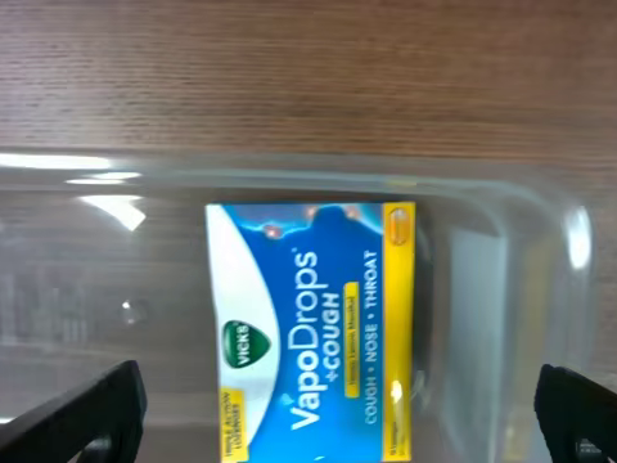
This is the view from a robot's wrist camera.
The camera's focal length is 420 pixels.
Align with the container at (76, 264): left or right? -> Left
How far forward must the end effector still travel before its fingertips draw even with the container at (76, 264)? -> 9.9 centimetres
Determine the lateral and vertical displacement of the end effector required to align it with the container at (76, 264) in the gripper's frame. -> Left 13.1 centimetres / down 2.5 centimetres
